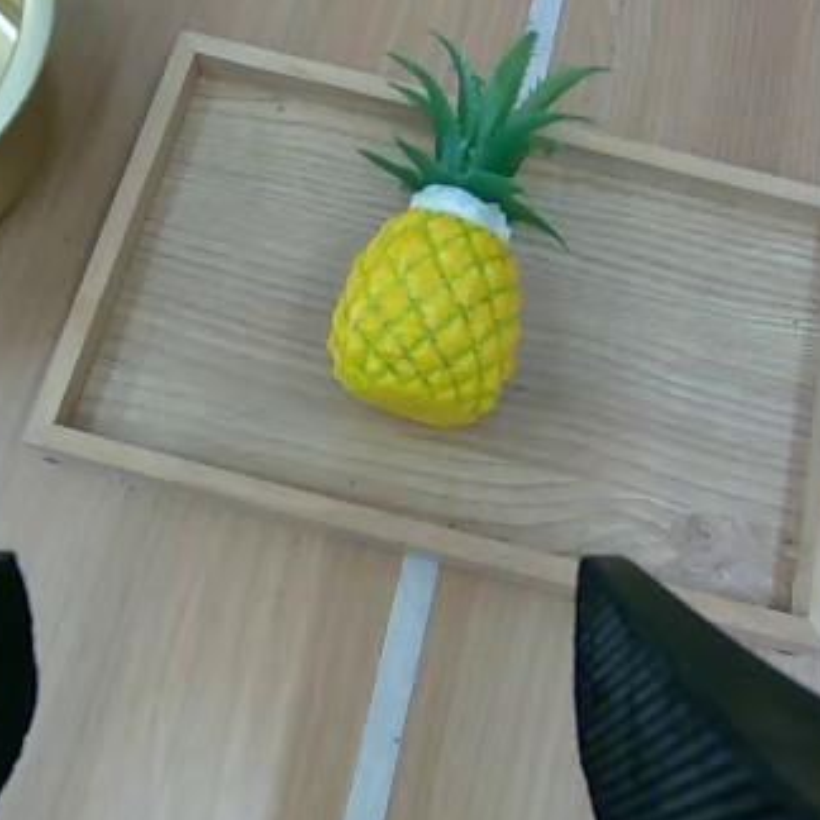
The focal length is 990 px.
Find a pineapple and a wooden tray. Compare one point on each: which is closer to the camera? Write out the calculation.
Pineapple: at (426, 317), depth ≈ 28.5 cm
Wooden tray: at (669, 431), depth ≈ 33.6 cm
Comparison: 28.5 < 33.6
Answer: pineapple
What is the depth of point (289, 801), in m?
0.301
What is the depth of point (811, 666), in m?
0.322
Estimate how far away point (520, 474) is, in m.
0.329
